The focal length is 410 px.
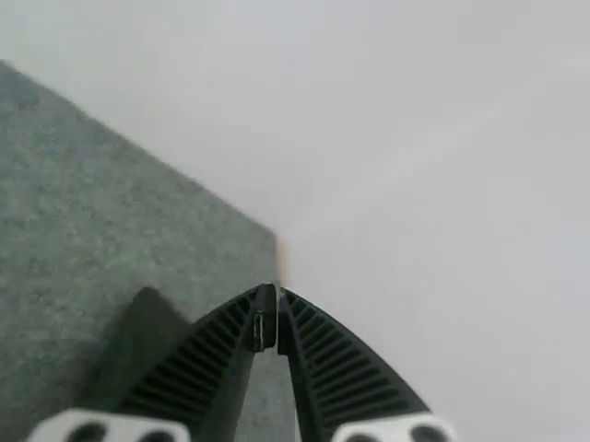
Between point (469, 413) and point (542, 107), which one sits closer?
point (469, 413)

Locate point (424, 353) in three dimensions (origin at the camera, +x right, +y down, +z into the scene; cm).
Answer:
(15.2, 16.4, 52.0)

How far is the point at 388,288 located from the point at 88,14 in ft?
1.60

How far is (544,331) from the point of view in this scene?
459 mm

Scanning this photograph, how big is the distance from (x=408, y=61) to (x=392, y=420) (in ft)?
1.70

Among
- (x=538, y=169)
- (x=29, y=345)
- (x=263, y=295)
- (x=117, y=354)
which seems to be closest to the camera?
(x=263, y=295)

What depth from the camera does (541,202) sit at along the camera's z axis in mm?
508

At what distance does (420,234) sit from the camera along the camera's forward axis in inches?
22.93

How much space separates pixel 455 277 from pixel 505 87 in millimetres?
268

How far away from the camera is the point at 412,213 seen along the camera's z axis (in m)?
0.60

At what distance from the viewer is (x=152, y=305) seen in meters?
0.45

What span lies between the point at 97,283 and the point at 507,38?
544mm

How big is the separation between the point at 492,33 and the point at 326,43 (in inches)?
7.91

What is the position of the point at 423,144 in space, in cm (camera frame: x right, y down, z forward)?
(17.8, -11.4, 61.3)

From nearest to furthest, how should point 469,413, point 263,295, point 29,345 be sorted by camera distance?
1. point 263,295
2. point 29,345
3. point 469,413

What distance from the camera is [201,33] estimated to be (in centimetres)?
46.8

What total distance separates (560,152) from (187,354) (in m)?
0.55

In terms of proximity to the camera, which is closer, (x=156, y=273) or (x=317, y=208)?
(x=156, y=273)

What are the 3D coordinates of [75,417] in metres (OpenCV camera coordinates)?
(-0.039, 0.034, 0.071)

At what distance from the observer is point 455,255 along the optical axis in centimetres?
54.4

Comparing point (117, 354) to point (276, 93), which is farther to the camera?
point (276, 93)

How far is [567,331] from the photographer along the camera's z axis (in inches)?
17.53

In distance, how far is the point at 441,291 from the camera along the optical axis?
21.20 inches
